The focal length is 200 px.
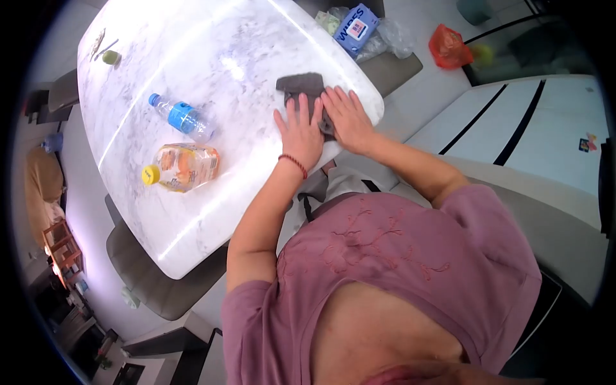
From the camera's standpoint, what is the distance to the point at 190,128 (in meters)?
0.35

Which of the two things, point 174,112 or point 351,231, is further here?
point 174,112

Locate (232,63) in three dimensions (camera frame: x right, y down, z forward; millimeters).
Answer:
(-193, -295, 370)

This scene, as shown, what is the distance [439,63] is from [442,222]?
1.50m

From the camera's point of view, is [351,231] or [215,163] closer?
[351,231]

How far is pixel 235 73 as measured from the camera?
14.93 inches

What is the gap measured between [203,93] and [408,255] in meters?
0.52

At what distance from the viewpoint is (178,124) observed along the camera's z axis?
0.34m

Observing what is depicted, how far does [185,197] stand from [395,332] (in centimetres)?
52.0

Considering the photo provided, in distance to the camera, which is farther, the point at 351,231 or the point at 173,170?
the point at 173,170

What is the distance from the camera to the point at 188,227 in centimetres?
45.7

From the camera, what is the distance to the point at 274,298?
0.713ft

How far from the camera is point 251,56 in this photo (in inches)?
14.67

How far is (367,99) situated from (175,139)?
0.48 m

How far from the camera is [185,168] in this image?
40.8 cm

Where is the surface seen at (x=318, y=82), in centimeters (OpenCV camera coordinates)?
(0.9, -22.1, 37.3)

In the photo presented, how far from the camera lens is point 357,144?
0.39m

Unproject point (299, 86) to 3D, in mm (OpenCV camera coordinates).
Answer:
(-30, -210, 369)

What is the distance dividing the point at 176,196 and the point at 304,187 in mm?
857

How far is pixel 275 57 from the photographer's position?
37.7 centimetres

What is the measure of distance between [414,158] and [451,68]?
4.754 feet
